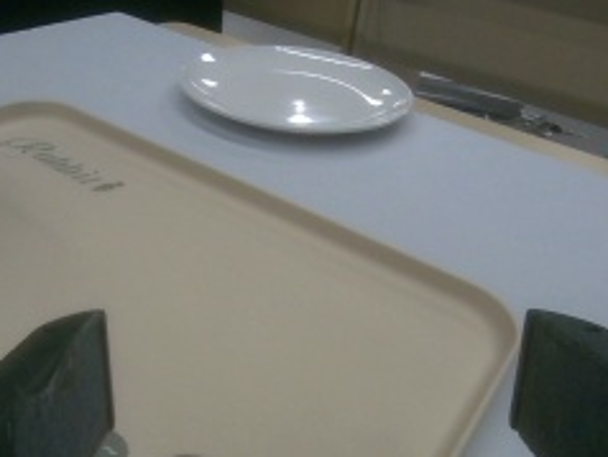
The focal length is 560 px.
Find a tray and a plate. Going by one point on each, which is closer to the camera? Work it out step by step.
Tray: at (310, 353), depth ≈ 25.4 cm
Plate: at (297, 90), depth ≈ 49.7 cm
Comparison: 25.4 < 49.7
Answer: tray
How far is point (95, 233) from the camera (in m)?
0.308
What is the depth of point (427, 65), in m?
1.585
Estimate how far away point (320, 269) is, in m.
0.301
